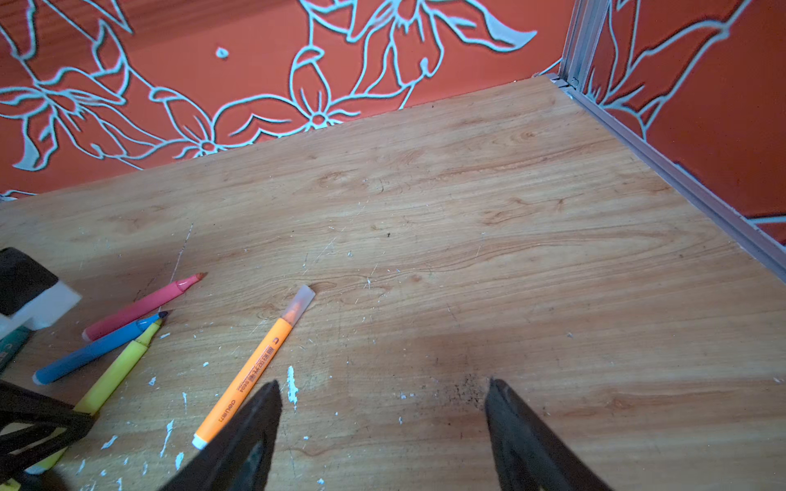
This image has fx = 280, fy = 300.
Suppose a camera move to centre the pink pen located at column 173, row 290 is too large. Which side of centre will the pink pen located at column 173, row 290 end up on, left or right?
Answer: right
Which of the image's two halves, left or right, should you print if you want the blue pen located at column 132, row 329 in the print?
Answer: left
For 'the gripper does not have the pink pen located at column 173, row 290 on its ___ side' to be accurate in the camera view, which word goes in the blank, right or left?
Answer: right
